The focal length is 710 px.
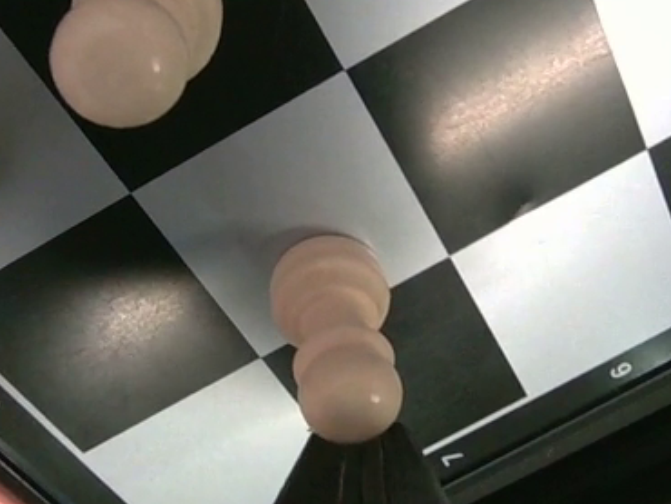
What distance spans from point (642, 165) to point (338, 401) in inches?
2.17

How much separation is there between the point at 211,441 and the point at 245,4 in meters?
0.067

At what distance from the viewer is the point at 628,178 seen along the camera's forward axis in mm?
99

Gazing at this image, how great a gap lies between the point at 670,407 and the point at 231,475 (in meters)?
0.108

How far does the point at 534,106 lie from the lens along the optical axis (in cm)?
9.2

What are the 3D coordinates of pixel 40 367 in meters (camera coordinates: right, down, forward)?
(-0.042, 0.016, 0.103)

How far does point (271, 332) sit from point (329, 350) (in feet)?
0.069

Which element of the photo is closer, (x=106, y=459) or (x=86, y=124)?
(x=86, y=124)

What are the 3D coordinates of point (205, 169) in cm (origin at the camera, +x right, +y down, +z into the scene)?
(-1.7, -1.1, 9.1)

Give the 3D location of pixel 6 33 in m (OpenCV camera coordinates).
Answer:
(-0.037, -0.025, 0.080)

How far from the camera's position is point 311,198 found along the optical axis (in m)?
0.095

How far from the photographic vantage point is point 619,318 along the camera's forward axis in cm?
11.2

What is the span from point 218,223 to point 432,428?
0.051 meters

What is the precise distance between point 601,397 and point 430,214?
0.048 metres

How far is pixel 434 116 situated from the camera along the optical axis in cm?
9.1

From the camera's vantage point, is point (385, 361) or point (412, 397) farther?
point (412, 397)

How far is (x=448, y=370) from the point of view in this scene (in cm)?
11.3

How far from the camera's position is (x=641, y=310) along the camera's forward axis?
0.112 meters

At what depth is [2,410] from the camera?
10.6cm

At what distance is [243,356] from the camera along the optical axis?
0.349 feet

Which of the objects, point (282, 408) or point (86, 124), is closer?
point (86, 124)
